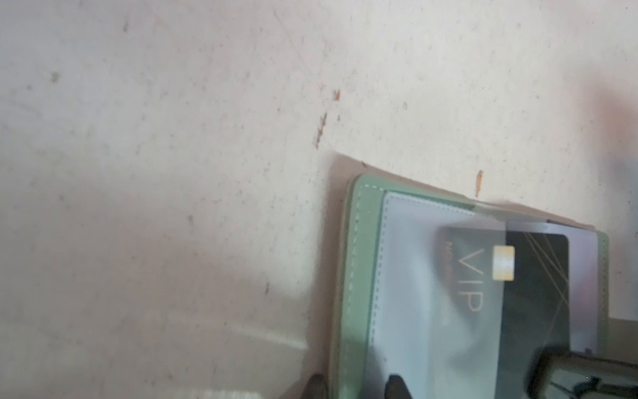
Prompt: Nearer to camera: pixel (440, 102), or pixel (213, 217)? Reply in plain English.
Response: Closer: pixel (213, 217)

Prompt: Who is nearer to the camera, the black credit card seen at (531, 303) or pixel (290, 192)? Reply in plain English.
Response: Pixel (290, 192), by the look of it.

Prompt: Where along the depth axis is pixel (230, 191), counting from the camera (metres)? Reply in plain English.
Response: Its depth is about 0.089 m.

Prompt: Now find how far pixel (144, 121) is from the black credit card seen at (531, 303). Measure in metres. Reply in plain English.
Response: Around 0.131 m.

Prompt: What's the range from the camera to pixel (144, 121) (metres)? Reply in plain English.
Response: Its depth is about 0.081 m.

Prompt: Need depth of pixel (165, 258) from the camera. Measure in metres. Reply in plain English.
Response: I'd say 0.083 m.

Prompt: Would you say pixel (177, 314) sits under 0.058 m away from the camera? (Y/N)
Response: N

